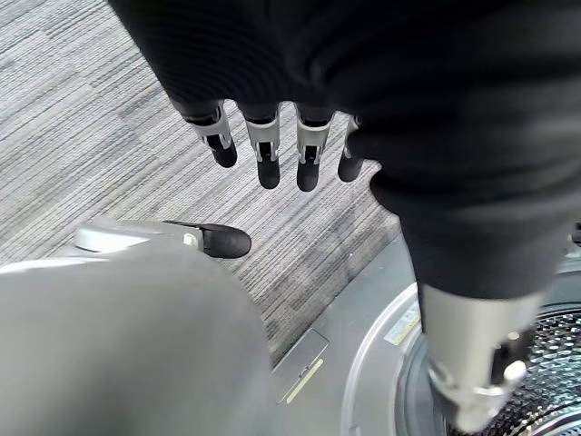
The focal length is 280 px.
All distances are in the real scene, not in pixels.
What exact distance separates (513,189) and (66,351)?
0.483ft

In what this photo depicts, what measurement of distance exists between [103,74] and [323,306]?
620 mm

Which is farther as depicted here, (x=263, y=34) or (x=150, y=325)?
(x=150, y=325)

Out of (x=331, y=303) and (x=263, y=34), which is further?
(x=331, y=303)

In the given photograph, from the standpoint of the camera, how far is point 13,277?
0.122 m

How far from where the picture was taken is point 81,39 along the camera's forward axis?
1.622 feet

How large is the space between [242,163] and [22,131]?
0.369m

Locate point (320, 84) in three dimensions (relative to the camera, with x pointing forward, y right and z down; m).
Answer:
(0.066, 0.006, -0.035)

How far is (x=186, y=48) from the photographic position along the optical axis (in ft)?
0.239

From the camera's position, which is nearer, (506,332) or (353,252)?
(506,332)

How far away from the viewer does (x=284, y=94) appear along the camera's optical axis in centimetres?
8.4

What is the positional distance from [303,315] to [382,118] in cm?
59.7

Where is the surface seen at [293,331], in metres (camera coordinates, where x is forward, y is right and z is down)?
(0.614, -0.005, 0.210)

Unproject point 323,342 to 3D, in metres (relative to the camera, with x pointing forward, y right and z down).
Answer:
(0.528, 0.052, 0.202)

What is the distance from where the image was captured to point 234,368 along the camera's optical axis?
17.7cm

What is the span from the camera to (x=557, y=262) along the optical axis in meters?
0.063

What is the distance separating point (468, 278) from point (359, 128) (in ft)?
0.144

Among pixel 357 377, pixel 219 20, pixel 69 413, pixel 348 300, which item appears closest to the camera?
pixel 219 20

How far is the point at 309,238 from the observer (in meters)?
0.623

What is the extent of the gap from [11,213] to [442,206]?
655 millimetres

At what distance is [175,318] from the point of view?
15.3 centimetres

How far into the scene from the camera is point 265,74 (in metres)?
0.077

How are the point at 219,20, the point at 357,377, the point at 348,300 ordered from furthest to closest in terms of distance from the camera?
1. the point at 348,300
2. the point at 357,377
3. the point at 219,20
